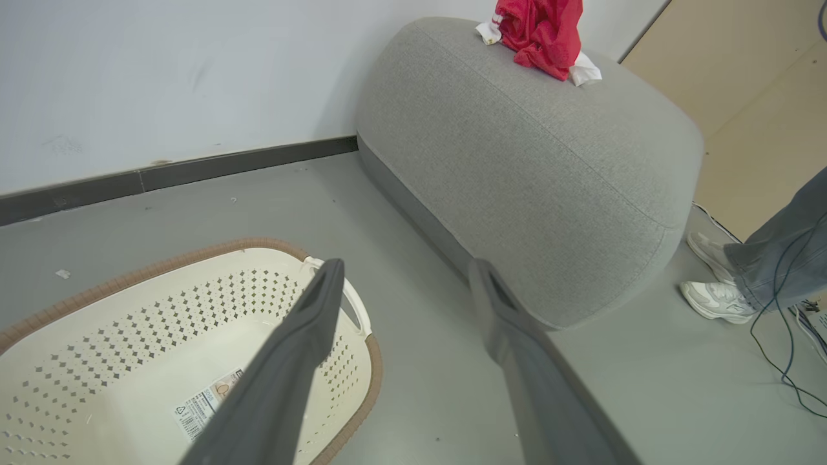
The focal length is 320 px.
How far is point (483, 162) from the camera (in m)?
0.457
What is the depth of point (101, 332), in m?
0.279
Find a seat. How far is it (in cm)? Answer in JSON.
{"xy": [530, 168], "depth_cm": 42.0}
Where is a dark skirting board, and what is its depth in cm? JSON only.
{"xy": [193, 171], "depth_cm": 52.8}
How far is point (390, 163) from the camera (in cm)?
59.1
